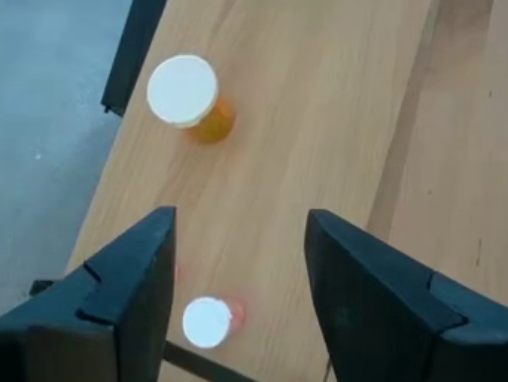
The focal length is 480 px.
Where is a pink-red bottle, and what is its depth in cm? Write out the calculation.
Location: (210, 320)
Endpoints: (184, 316), (234, 329)
Size in pixels = √((234 - 184)² + (329 - 316)²) = 52 px
Real size ≈ 2.9 cm
Distance from the camera = focal length × real size / size in pixels = 480 × 2.9 / 52 = 26.8 cm
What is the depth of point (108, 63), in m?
1.467
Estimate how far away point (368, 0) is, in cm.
34.9
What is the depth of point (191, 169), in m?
0.350
